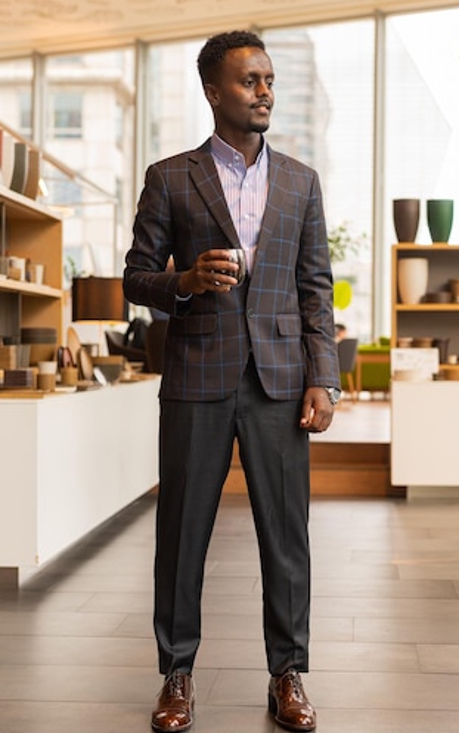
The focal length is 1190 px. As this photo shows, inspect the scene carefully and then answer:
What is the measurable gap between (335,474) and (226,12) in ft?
26.5

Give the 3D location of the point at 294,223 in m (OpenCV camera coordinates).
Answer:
(0.14, -0.32, 2.62)

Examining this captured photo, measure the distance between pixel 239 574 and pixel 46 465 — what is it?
0.84 meters

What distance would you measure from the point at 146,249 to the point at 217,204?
19 cm

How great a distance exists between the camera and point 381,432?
841cm

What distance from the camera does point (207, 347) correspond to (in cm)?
257

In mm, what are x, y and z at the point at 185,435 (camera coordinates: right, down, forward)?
(-97, 151, 2600)

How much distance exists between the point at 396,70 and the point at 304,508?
11478mm

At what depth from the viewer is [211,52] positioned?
2.55m

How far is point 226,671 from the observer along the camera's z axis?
122 inches

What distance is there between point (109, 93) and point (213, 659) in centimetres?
1209

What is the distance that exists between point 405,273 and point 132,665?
3981 mm

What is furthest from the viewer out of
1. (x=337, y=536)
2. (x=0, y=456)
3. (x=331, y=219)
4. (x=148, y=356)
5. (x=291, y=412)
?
(x=331, y=219)

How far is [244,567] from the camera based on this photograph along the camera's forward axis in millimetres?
4587

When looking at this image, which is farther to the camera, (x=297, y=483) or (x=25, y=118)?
(x=25, y=118)

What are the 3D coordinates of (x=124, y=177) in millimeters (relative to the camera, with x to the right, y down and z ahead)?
(-1270, -2290, 14407)

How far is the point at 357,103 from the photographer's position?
1355 cm

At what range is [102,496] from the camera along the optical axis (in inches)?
200

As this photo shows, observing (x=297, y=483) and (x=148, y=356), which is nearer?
(x=297, y=483)

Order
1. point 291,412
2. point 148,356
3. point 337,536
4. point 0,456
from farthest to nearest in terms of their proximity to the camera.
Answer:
point 148,356, point 337,536, point 0,456, point 291,412

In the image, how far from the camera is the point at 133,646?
11.1 feet

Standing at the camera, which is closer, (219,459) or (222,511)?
(219,459)

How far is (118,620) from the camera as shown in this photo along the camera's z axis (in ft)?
12.2
